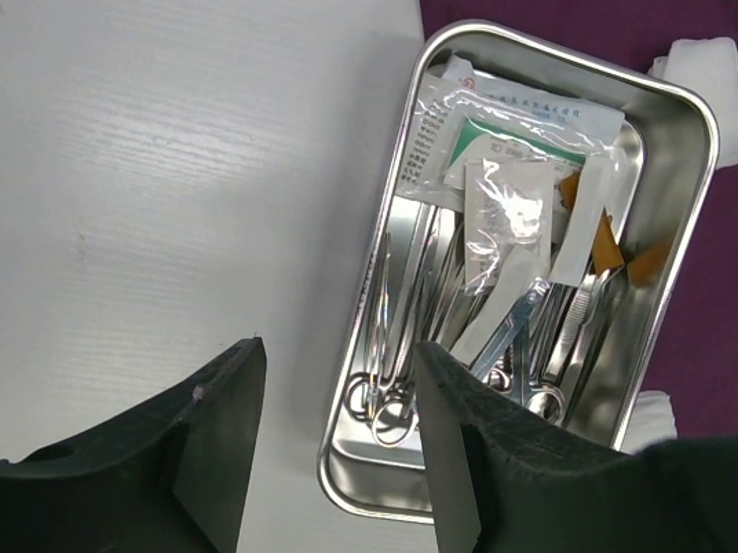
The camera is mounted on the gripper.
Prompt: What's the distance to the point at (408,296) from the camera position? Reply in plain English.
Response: Relative to the camera, the point at (408,296) sits at a depth of 292 millimetres.

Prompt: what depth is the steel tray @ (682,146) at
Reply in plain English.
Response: The estimated depth of the steel tray @ (682,146) from the camera is 281 millimetres.

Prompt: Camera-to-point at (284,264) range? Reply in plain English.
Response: The scene depth at the point at (284,264) is 281 millimetres.

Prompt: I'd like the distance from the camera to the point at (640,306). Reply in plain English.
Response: The depth of the point at (640,306) is 288 millimetres.

